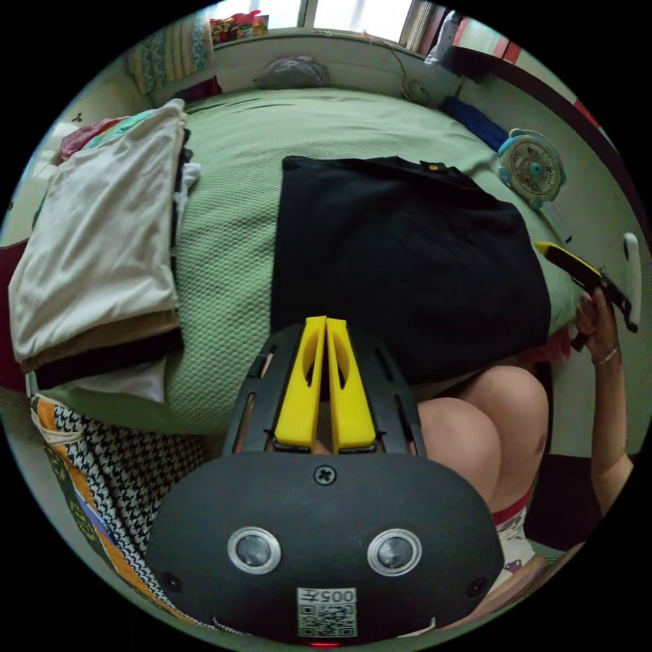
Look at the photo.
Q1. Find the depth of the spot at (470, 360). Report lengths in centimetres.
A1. 30.2

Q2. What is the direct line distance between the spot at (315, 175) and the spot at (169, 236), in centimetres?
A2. 30.1

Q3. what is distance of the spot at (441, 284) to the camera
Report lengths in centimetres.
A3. 30.5

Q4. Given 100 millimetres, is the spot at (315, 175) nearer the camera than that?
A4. nope

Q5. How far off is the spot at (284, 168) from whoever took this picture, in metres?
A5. 0.322

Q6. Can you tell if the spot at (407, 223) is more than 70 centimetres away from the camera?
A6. nope

